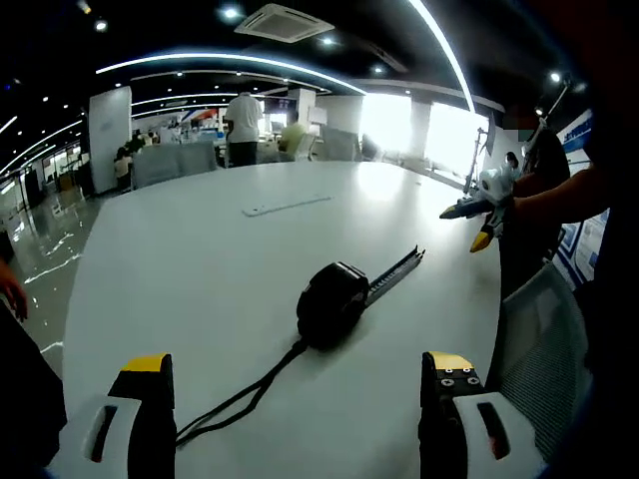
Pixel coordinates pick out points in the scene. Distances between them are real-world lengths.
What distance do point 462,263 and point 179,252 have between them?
63.5cm

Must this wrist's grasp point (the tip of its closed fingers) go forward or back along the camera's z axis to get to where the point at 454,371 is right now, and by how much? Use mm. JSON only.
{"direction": "back", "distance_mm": 45}

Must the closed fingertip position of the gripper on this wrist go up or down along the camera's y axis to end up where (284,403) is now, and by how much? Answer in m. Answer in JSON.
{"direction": "down", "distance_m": 0.095}

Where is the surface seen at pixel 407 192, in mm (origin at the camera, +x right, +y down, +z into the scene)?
(482, -288, 916)

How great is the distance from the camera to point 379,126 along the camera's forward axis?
196.88 inches

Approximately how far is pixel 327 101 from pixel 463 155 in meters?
4.587

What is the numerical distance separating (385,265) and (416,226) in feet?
0.915

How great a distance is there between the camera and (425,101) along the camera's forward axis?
3722 mm

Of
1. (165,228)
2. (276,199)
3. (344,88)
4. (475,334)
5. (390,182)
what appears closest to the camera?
(475,334)

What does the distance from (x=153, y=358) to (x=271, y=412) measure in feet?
0.453

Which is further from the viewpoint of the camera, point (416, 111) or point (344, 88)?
point (344, 88)

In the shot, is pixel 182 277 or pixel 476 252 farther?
pixel 476 252

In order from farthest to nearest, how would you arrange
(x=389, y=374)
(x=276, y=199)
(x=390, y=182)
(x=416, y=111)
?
1. (x=416, y=111)
2. (x=390, y=182)
3. (x=276, y=199)
4. (x=389, y=374)

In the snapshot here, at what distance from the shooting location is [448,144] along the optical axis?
3.810 metres

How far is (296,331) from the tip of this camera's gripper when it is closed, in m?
0.144

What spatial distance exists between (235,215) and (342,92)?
660.6 cm

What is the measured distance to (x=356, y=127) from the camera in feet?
18.082

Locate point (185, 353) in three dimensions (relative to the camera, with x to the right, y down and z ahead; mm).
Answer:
(-148, 123, 200)

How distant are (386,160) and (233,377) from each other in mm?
5882

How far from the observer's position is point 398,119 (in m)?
4.503

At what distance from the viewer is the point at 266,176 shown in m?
0.892

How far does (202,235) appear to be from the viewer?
1.411ft

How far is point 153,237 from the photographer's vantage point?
0.405 metres

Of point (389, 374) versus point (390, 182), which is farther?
point (390, 182)

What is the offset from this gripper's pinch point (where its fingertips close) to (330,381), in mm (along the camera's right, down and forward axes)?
(21, 83, 81)

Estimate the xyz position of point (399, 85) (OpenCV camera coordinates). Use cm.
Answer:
(237.7, -432.8, 383.6)

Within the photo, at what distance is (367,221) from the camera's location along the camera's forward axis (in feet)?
1.825
